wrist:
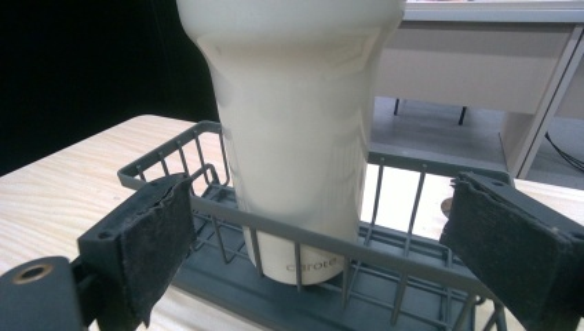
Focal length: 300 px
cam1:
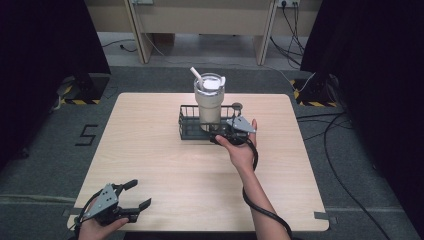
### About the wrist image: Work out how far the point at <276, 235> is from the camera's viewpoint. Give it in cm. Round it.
16

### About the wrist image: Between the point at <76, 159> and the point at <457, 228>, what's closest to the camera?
point at <457, 228>

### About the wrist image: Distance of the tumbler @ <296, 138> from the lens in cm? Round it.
13

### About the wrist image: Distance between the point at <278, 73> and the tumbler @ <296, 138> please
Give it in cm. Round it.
3

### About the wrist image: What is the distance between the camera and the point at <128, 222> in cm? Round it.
6

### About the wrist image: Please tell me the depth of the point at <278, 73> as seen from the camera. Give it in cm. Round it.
11

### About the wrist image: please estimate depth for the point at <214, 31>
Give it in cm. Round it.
11

